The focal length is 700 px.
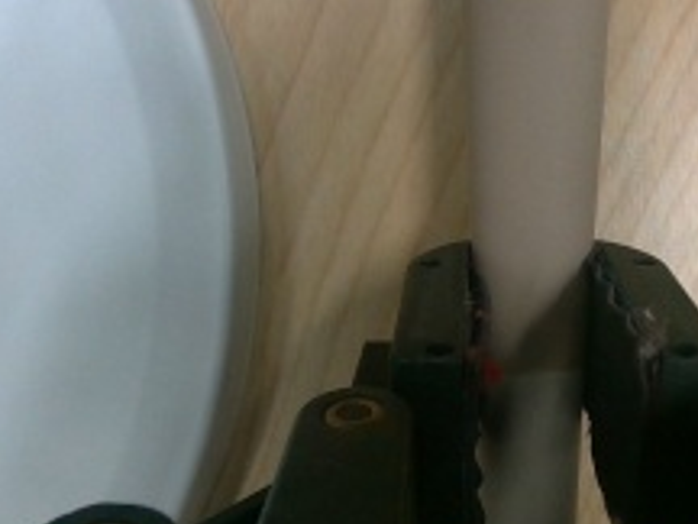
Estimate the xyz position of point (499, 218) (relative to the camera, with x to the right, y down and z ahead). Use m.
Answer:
(0.018, -0.005, 0.084)

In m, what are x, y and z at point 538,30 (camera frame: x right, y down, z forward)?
(0.021, -0.026, 0.076)

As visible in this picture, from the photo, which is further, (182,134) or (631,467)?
(182,134)

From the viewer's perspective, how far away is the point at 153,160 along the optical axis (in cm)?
11.6

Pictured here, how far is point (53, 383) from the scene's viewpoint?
12.1cm

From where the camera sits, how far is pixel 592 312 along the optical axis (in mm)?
86

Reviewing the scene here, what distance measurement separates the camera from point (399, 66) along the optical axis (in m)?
0.121

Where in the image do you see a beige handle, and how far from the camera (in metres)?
(531,137), 0.079 metres

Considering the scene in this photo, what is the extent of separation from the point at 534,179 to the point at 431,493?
0.124 feet

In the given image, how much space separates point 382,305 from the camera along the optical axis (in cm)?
12.2

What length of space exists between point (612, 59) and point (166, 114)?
73mm

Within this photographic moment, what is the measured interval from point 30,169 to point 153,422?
1.74 inches

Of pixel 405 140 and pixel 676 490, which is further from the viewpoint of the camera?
pixel 405 140

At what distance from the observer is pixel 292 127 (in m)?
0.124

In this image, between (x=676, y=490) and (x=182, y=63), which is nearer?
(x=676, y=490)

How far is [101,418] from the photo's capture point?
0.120 meters

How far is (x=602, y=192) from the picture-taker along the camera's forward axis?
0.379ft
